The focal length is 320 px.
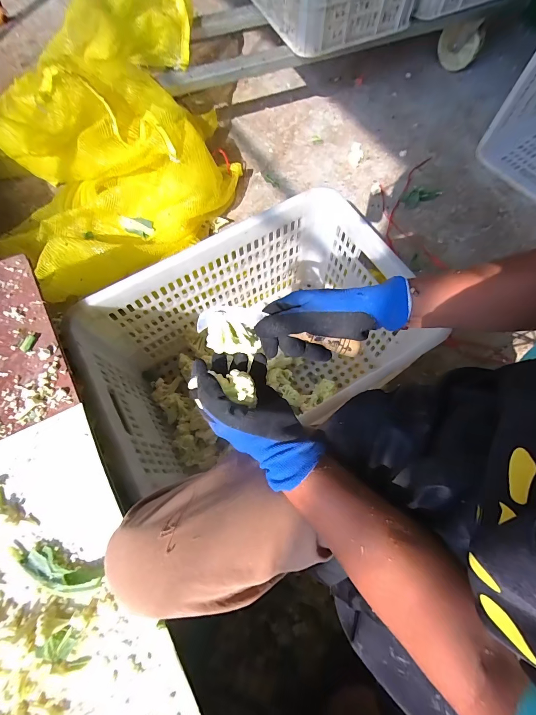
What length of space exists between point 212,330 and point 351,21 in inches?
36.97

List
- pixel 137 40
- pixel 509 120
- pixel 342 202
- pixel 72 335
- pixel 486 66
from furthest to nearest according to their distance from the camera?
pixel 486 66, pixel 509 120, pixel 137 40, pixel 342 202, pixel 72 335

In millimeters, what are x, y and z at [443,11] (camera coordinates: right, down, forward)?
(454, -898, 822)

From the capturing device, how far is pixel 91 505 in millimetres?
348

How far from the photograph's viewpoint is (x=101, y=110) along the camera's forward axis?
28.18 inches

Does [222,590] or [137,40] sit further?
[137,40]

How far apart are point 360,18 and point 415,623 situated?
116.4 centimetres

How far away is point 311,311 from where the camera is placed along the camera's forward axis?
1.053 ft

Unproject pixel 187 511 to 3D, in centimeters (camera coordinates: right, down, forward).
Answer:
(-7.1, 13.6, 28.1)

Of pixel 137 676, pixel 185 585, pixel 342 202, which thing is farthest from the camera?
pixel 342 202

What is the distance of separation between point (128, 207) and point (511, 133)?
112.7cm

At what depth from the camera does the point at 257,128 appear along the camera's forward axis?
106.5cm

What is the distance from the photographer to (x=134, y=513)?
296 millimetres

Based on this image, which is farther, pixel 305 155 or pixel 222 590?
pixel 305 155

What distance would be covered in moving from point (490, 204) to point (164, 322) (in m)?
0.987

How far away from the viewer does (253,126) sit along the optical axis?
1.065 m

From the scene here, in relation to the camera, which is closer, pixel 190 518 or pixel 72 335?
pixel 190 518

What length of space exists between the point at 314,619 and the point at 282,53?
52.39 inches

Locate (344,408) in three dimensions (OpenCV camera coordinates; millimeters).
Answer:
(83, 55, 341)

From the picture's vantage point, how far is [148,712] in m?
0.284

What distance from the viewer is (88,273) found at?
2.288 feet

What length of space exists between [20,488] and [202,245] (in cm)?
42.7

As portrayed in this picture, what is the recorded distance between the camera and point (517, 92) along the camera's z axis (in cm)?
82.6
